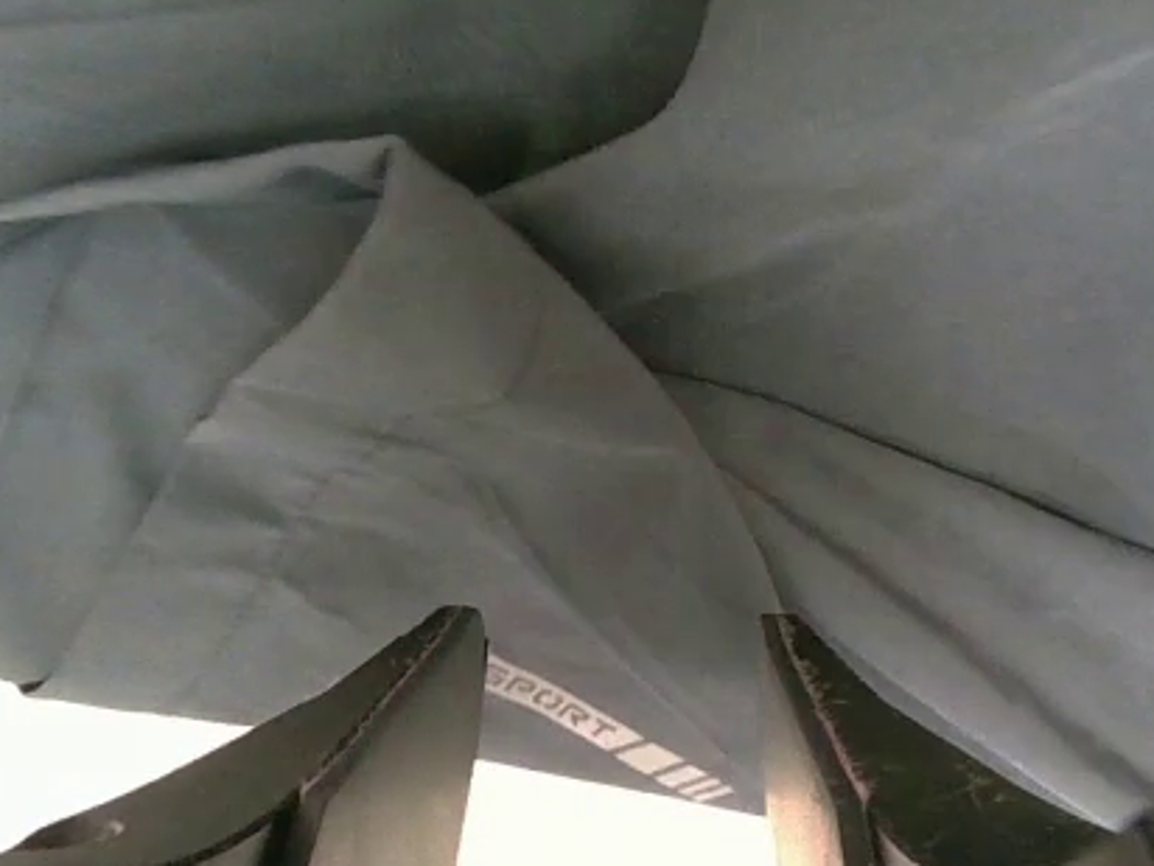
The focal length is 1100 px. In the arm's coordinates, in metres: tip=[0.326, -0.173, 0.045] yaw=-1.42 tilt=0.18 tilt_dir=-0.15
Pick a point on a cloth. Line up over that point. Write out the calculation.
Cloth: at (1062, 306)
Spot straight below the gripper: (611, 528)
Gap right in the picture ≈ 0.064 m
Gap up in the picture ≈ 0.033 m
Picture right, in the arm's axes = (cos(yaw), sin(yaw)) = (cos(-1.42), sin(-1.42)) = (0.150, -0.989)
Picture up, in the arm's axes = (-sin(yaw), cos(yaw)) = (0.989, 0.150)
Move = gap right × picture right + gap up × picture up = 0.064 × (0.150, -0.989) + 0.033 × (0.989, 0.150) = (0.042, -0.058) m
Goal = tip + move = (0.326, -0.173) + (0.042, -0.058) = (0.368, -0.231) m
Distance to move = √(0.042² + (-0.058)²) = 0.072 m
Lined up before the move (within 0.02 m)? 0.072 ≥ 0.02, so no
